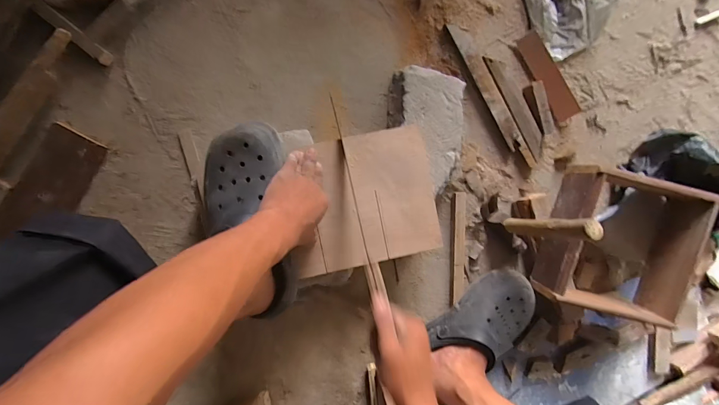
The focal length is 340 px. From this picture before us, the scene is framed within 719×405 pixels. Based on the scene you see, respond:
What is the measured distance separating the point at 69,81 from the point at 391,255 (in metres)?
0.592

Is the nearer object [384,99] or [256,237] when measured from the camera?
[256,237]

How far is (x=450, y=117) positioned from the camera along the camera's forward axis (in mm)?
558

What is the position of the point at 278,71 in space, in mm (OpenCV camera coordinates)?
(-143, -230, 599)

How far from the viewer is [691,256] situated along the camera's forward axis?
1.773ft

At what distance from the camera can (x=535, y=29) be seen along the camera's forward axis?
0.619 metres

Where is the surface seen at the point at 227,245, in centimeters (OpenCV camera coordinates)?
(-10.7, 3.5, 27.6)

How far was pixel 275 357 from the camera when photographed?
612mm

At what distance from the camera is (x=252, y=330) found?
60.5 centimetres

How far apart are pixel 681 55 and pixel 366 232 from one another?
729 millimetres

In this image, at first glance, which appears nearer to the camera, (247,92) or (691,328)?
(247,92)

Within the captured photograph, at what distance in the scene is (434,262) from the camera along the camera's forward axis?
639mm

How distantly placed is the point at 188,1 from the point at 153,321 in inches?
23.28

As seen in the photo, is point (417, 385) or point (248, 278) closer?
point (248, 278)

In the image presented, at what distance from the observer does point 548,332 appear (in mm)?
644

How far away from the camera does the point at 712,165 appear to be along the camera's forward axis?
0.632m

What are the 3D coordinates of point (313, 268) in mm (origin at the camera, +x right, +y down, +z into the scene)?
(-72, 103, 529)

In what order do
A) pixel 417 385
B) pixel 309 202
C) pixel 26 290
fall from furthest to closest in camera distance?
pixel 309 202, pixel 417 385, pixel 26 290

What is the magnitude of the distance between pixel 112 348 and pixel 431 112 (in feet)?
1.663

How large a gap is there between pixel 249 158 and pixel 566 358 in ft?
2.257

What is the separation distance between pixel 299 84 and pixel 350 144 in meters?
0.169

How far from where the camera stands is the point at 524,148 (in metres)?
0.629

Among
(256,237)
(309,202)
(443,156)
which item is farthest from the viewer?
(443,156)
